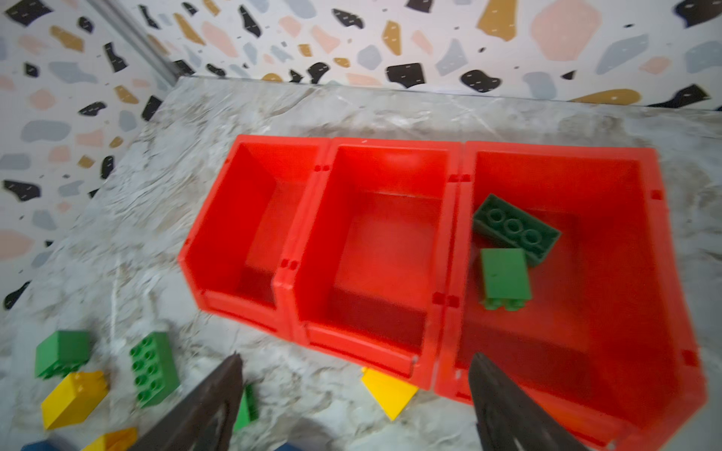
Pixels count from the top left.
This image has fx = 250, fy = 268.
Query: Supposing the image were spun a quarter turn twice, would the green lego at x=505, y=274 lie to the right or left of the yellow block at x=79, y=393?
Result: left
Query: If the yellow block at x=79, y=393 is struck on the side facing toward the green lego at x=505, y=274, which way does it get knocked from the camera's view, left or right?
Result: left
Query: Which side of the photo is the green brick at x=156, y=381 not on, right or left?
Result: right
